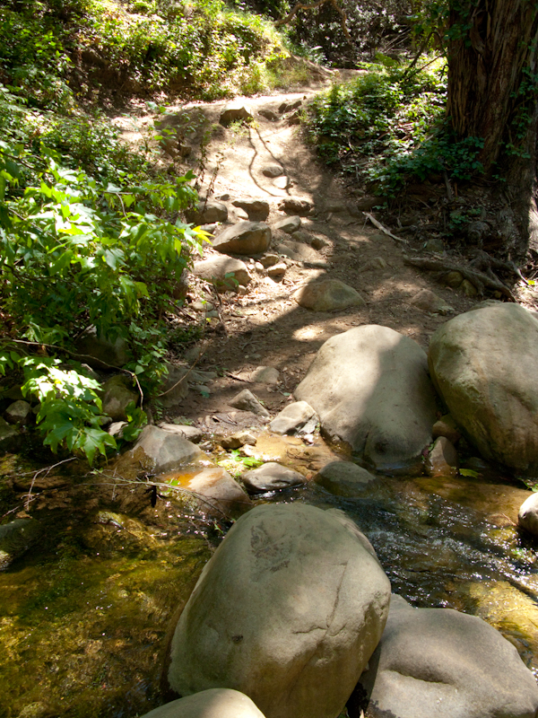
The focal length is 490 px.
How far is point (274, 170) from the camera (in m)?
8.719
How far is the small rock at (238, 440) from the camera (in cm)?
383.8
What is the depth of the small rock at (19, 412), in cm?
359.8
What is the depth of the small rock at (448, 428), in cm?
392.0
